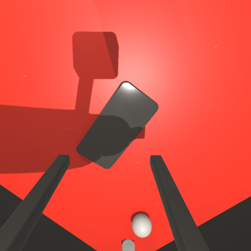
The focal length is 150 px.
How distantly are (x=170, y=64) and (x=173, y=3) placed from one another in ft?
0.244

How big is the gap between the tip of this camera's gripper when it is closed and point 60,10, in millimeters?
202

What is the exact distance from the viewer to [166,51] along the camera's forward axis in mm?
216

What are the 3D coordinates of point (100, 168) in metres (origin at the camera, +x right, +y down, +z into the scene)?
(-0.047, 0.079, 0.276)

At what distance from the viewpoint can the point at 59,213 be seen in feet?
1.014

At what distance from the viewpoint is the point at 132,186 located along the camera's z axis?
0.293 meters

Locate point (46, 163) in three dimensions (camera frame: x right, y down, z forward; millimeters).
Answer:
(-144, 68, 268)

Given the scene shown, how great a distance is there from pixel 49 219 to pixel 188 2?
160.4 centimetres

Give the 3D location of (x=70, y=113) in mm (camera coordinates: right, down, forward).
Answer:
(-89, -20, 240)

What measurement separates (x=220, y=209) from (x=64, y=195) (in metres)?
0.326

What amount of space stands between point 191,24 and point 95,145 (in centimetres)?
22.7

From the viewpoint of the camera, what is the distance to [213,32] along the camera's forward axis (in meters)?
0.210

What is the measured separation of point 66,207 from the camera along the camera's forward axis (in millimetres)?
305

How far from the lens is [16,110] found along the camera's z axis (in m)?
0.235

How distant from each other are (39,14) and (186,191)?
0.380 meters

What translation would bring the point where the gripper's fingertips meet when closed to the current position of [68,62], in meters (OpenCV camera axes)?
(-0.068, -0.125, 0.065)

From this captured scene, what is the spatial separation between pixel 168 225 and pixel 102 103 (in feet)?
0.995

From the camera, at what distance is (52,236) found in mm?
1319

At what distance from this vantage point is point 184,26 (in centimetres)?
20.6

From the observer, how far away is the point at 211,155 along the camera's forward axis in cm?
27.7
